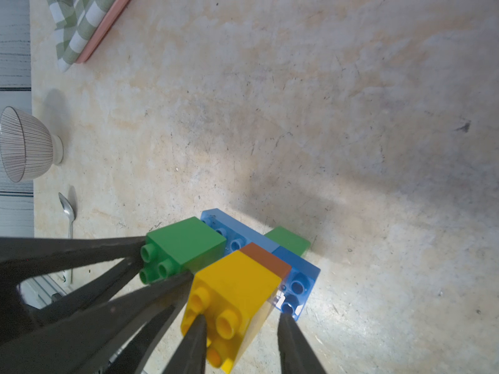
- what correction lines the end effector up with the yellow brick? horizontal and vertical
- 0.6 centimeters left, 1.7 centimeters up
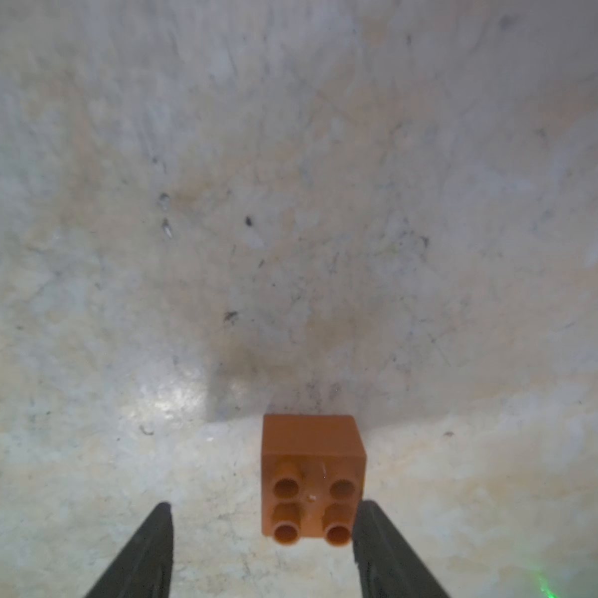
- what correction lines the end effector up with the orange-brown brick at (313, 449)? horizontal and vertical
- 1.2 centimeters right, 1.2 centimeters up
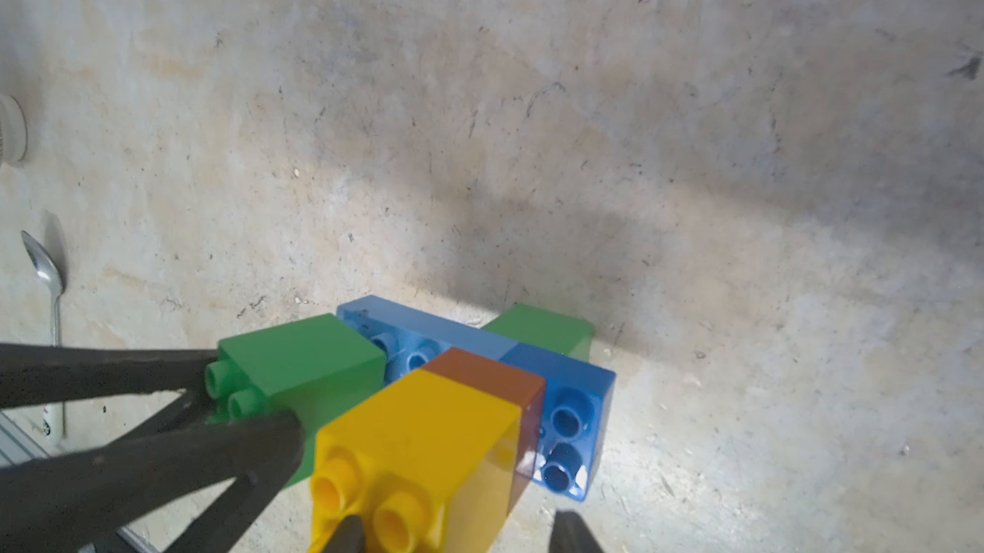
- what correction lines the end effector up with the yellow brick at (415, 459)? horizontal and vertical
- 1.0 centimeters left, 1.5 centimeters up
